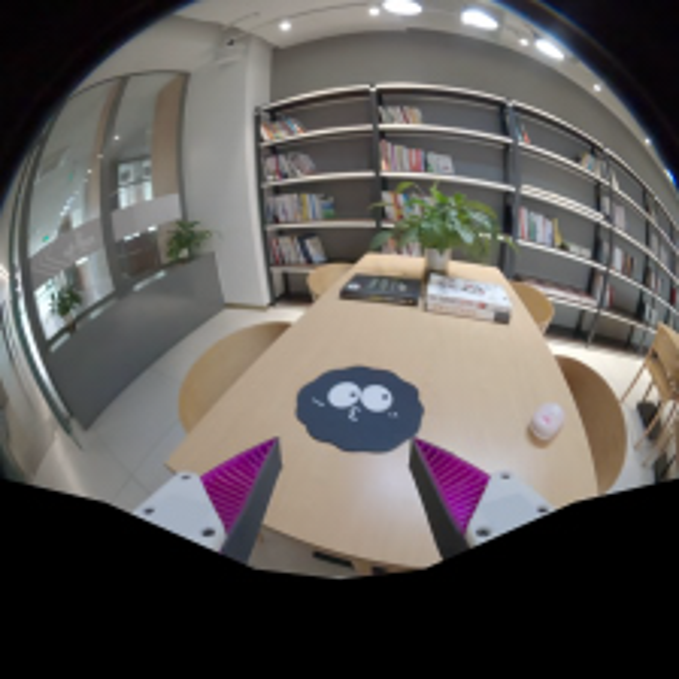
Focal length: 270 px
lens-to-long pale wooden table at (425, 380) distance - 48.9 cm
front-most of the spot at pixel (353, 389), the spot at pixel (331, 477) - The spot at pixel (331, 477)
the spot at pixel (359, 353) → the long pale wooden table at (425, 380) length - 16.1 cm
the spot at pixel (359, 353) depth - 58.0 cm
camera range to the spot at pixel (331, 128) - 165.3 cm
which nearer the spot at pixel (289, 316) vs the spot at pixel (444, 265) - The spot at pixel (444, 265)
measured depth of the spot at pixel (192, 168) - 207.8 cm
